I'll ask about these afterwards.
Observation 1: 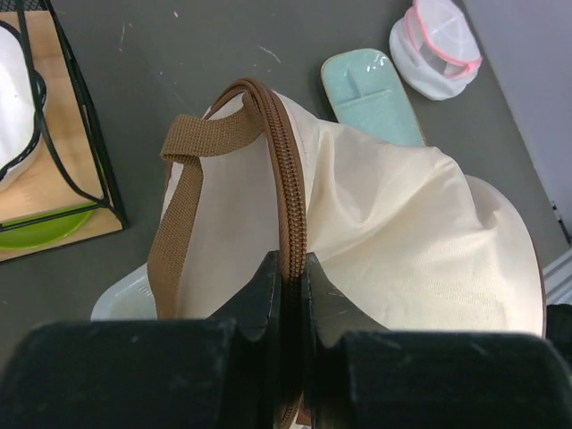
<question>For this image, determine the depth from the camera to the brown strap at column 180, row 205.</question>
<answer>17.4 cm</answer>
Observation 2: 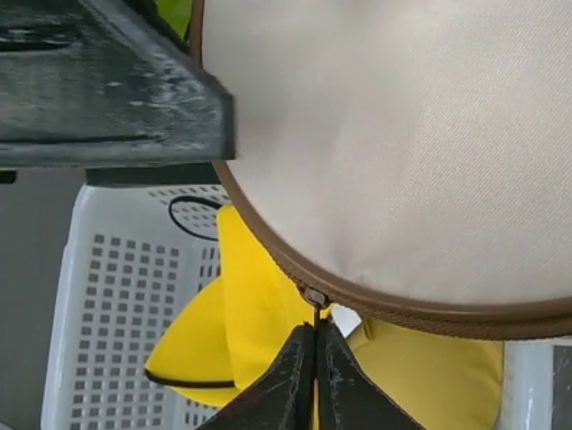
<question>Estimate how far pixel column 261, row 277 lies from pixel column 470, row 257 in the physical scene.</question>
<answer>31.4 cm</answer>
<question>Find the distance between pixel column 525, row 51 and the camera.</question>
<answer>11.5 cm</answer>
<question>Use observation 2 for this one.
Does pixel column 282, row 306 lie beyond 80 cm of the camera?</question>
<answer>no</answer>
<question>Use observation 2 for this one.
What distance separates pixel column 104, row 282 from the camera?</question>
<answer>45.7 cm</answer>
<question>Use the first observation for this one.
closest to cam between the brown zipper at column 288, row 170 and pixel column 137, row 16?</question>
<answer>the brown zipper at column 288, row 170</answer>
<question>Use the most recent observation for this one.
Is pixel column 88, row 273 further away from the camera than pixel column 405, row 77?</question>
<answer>yes</answer>
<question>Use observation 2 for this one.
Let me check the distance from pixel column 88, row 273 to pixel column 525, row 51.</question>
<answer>39.9 cm</answer>
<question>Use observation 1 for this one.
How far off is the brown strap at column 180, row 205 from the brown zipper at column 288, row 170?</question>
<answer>7.8 cm</answer>
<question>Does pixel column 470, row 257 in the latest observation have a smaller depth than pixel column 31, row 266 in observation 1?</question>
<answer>yes</answer>
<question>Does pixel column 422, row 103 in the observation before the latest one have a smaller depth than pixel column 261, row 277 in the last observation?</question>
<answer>no</answer>
